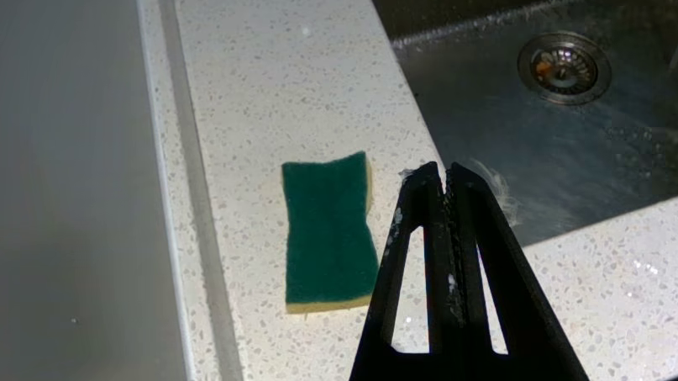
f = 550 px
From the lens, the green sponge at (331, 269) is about 33 centimetres away.
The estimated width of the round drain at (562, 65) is 12 centimetres.
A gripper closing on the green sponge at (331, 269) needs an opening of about 5 centimetres.
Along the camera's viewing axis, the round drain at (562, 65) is 71 centimetres out.
